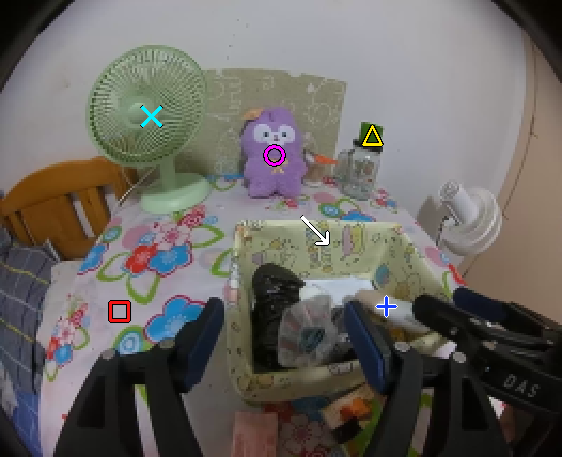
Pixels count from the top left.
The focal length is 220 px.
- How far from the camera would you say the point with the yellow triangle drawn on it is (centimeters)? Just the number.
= 40.4
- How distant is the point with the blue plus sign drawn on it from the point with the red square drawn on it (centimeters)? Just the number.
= 31.9
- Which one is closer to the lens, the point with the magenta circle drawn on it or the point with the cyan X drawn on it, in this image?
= point with the cyan X drawn on it
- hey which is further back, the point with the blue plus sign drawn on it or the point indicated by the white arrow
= point indicated by the white arrow
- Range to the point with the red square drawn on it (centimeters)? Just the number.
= 21.4
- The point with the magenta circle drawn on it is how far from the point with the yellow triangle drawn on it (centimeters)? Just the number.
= 22.3
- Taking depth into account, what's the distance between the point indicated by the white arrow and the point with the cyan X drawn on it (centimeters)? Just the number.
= 31.0
